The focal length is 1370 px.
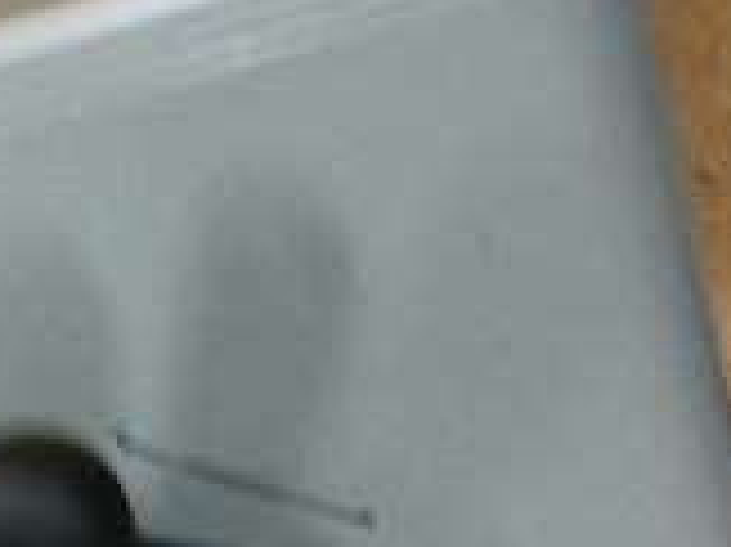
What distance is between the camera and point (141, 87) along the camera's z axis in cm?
18.7

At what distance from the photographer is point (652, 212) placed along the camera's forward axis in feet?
0.648

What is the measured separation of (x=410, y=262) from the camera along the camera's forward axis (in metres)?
0.201

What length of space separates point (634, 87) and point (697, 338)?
46 millimetres

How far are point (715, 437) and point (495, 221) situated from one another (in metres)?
0.057

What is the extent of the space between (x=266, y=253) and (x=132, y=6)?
0.135 feet

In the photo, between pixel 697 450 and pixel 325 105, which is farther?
pixel 697 450

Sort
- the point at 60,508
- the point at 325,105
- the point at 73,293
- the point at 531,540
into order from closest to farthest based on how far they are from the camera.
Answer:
the point at 60,508, the point at 325,105, the point at 73,293, the point at 531,540

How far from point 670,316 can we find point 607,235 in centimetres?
1.9

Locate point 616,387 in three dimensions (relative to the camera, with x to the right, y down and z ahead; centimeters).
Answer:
(3.9, 1.8, 21.3)

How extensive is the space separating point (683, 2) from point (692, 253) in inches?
9.87

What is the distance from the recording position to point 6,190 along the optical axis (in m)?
0.198

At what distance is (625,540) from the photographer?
232 millimetres

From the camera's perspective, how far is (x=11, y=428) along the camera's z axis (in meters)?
0.225

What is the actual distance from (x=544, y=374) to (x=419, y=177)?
0.040m

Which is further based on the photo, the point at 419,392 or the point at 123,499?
the point at 419,392

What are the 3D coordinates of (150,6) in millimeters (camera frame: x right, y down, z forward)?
(-29, -35, 182)

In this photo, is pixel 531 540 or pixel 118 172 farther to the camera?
pixel 531 540

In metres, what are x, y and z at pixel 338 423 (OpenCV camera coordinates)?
(-0.004, 0.024, 0.220)

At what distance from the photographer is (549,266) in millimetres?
200

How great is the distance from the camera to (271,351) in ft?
0.697

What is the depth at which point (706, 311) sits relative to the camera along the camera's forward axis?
214 mm

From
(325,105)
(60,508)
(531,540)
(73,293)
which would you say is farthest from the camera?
(531,540)
